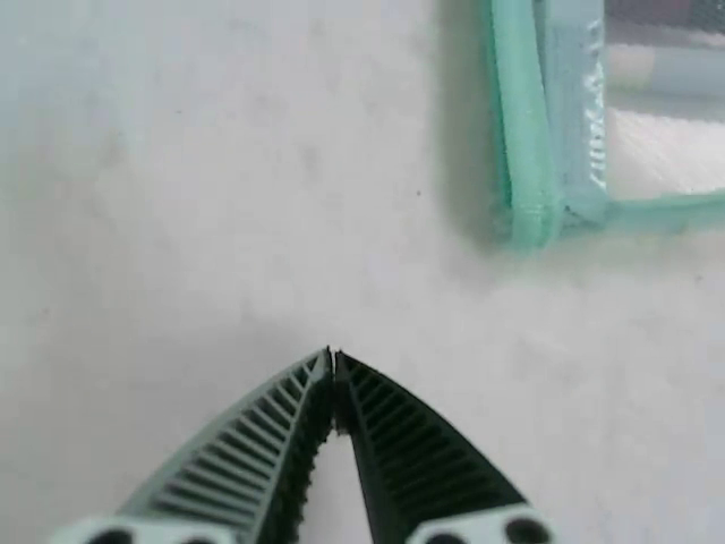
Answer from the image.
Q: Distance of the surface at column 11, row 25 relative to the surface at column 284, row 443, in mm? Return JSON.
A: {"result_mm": 202}
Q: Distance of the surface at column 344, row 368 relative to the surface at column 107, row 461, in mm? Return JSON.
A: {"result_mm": 93}
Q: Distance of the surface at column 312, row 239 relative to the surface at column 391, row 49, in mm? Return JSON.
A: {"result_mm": 76}
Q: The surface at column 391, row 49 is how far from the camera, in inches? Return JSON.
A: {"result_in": 7.2}
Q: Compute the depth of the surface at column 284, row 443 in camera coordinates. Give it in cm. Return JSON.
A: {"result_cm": 9.4}
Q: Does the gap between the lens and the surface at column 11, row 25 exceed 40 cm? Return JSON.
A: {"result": false}
